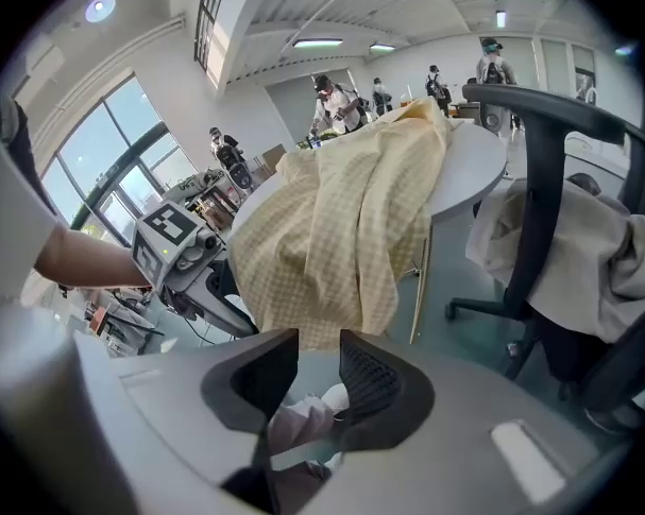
Of the spot at x=411, y=287 and the spot at x=455, y=331, the one with the larger depth is the spot at x=411, y=287.
Of the spot at x=307, y=103 and the spot at x=411, y=288, the one with the larger depth is the spot at x=307, y=103.
Of the spot at x=267, y=172 and the spot at x=227, y=269, the one with the larger depth is the spot at x=267, y=172.
distance from the spot at x=270, y=141 to the spot at x=455, y=331 is roughly 4652 mm
The spot at x=270, y=141 appears at a camera distance of 3357 mm.
